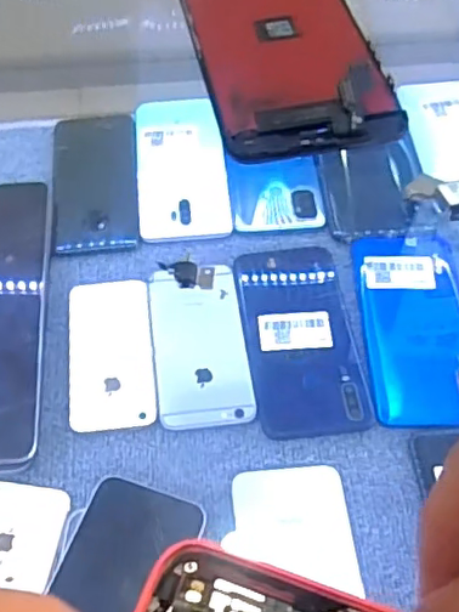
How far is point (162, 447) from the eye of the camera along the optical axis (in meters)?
0.450

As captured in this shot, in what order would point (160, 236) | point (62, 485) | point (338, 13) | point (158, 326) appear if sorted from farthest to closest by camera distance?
point (160, 236)
point (158, 326)
point (62, 485)
point (338, 13)

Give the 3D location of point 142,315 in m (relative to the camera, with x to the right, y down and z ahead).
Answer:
(-0.065, 0.007, 0.506)

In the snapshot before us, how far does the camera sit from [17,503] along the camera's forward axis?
16.48 inches

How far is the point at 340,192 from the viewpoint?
575 millimetres

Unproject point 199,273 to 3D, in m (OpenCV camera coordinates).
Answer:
(-0.023, -0.024, 0.527)

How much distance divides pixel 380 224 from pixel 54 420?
0.978ft

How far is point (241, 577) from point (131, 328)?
0.374 meters

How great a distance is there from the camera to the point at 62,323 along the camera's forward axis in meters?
0.507

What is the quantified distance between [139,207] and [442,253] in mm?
243

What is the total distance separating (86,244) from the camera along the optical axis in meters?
0.545

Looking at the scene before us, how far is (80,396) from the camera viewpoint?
462 millimetres

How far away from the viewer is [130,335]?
0.495 m

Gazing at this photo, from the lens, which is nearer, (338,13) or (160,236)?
(338,13)

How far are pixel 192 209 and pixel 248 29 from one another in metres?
0.324

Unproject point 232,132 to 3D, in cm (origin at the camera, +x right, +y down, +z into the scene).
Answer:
(0.1, -5.2, 21.1)

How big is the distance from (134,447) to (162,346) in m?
0.078

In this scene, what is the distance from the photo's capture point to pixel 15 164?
0.602 m

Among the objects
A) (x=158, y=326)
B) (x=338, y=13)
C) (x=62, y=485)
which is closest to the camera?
(x=338, y=13)

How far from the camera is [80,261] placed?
1.771 feet

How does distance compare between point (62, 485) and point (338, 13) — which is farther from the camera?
point (62, 485)

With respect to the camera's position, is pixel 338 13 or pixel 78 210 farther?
pixel 78 210
